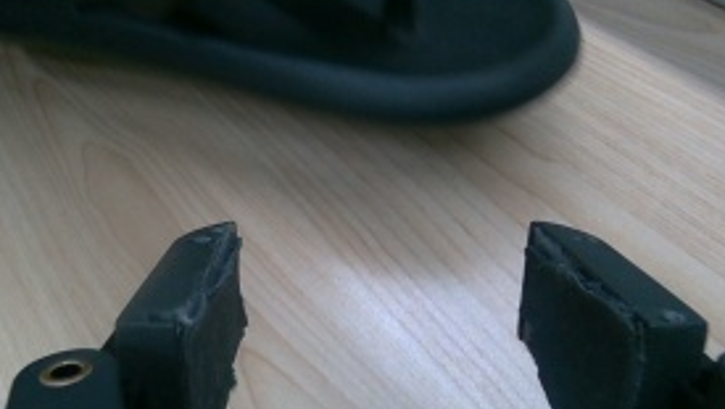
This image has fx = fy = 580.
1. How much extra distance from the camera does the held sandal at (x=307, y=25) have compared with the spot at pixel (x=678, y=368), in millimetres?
120 millimeters.
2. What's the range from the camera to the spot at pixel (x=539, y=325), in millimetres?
95 millimeters.
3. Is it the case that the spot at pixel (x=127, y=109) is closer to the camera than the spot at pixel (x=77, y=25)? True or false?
False.
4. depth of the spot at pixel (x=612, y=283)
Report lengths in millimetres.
80 millimeters.
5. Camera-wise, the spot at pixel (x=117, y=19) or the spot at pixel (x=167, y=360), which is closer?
The spot at pixel (x=167, y=360).
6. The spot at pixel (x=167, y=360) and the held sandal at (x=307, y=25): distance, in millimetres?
148 millimeters.
